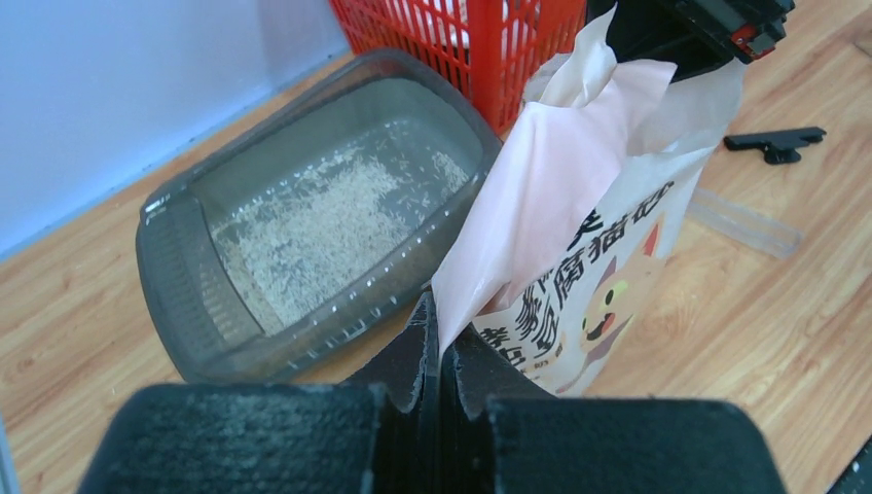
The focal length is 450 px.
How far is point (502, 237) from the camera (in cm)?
10.6
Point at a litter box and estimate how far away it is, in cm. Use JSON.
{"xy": [298, 234], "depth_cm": 49.0}
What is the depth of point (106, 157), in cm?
55.0
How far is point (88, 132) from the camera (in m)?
0.519
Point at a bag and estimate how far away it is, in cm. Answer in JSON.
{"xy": [619, 110], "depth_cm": 13.0}
